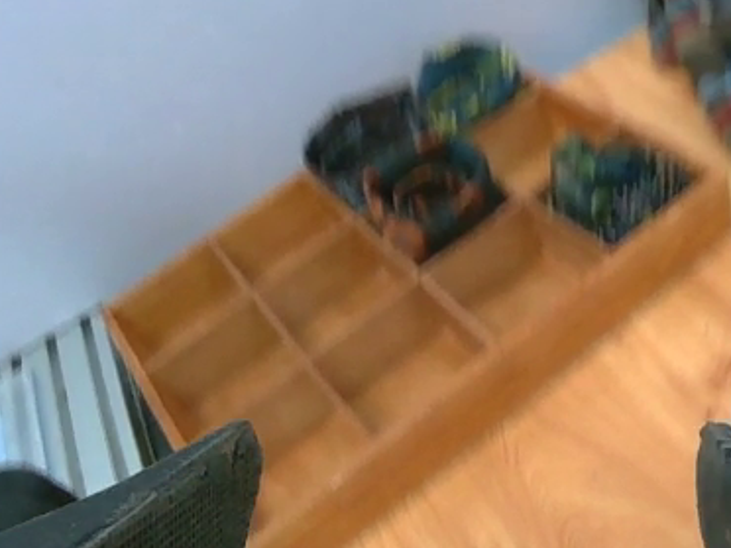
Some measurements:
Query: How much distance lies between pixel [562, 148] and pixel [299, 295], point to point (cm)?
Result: 20.2 centimeters
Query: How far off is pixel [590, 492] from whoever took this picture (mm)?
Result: 423 millimeters
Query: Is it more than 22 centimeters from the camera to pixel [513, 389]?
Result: Yes
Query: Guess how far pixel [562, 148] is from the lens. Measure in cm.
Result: 50.1 centimeters
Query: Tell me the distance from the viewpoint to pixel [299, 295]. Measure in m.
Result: 0.585 meters
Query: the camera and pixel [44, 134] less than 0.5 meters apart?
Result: No
